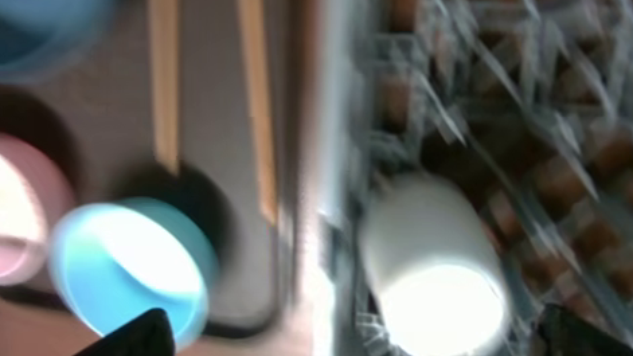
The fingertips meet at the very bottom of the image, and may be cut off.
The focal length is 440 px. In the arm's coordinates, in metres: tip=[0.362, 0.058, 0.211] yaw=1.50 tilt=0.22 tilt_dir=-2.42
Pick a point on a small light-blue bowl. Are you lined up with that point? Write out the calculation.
Small light-blue bowl: at (132, 265)
Where the gripper would land: (397, 154)
Offset right in the image: about -0.220 m
Offset up in the image: about -0.106 m
Image right, in the arm's axes = (cos(yaw), sin(yaw)) = (cos(1.50), sin(1.50)) = (0.071, 0.997)
Image up, in the arm's axes = (-sin(yaw), cos(yaw)) = (-0.997, 0.071)
Move = offset right * image right + offset up * image up = -0.220 * (0.071, 0.997) + (-0.106) * (-0.997, 0.071) = (0.090, -0.227) m
Goal = tip + move = (0.362, 0.058) + (0.090, -0.227) = (0.452, -0.169) m
Length of the move = sqrt(0.090^2 + (-0.227)^2) = 0.244 m
Lined up (within 0.02 m)? 0.244 >= 0.02, so no
